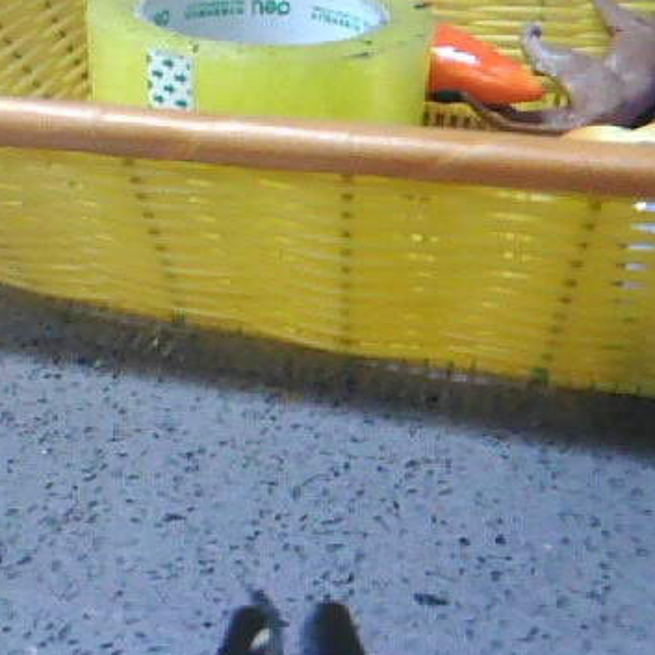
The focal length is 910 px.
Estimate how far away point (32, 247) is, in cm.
22.2
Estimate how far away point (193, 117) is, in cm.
17.0
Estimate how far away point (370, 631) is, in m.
0.170
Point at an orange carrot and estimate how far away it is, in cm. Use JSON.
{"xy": [466, 65], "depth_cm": 33.9}
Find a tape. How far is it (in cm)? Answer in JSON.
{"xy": [260, 56], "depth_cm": 25.1}
